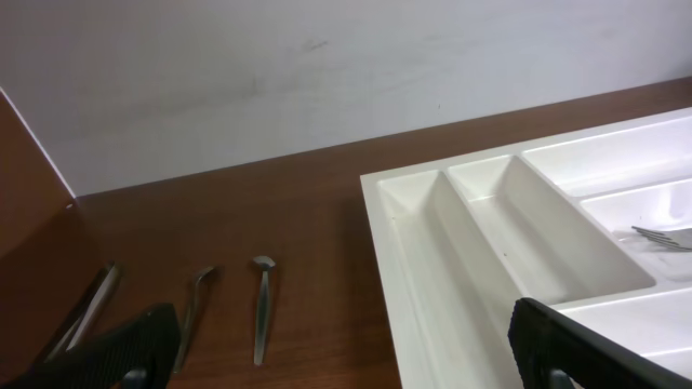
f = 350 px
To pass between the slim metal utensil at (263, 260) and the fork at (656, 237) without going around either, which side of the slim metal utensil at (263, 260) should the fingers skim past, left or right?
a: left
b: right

b: right

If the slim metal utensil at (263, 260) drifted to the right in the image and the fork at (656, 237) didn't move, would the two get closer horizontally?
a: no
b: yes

b: yes

